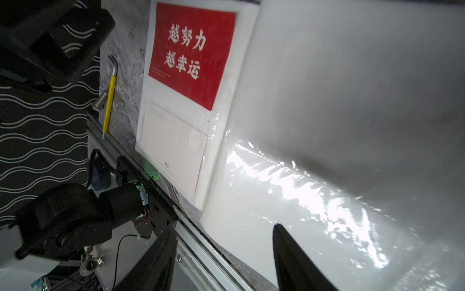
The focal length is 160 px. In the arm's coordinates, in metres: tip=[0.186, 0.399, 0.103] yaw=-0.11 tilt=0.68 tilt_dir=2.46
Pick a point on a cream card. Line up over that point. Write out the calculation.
Cream card: pixel (171, 149)
Spot straight below the gripper: (269, 191)
Offset right in the picture ≈ -0.157 m
Offset up in the picture ≈ 0.024 m
Picture right, in the arm's axes = (cos(yaw), sin(yaw)) = (cos(-0.11), sin(-0.11)) = (0.994, -0.110)
Picture up, in the arm's axes = (-sin(yaw), cos(yaw)) = (0.110, 0.994)
Move = offset right × picture right + offset up × picture up = -0.157 × (0.994, -0.110) + 0.024 × (0.110, 0.994) = (-0.153, 0.041) m
New position = tip + move = (0.186, 0.399) + (-0.153, 0.041) = (0.033, 0.440) m
Distance to move = √((-0.153)² + 0.041²) = 0.158 m
Lined up already (within 0.02 m)? 0.158 ≥ 0.02, so no
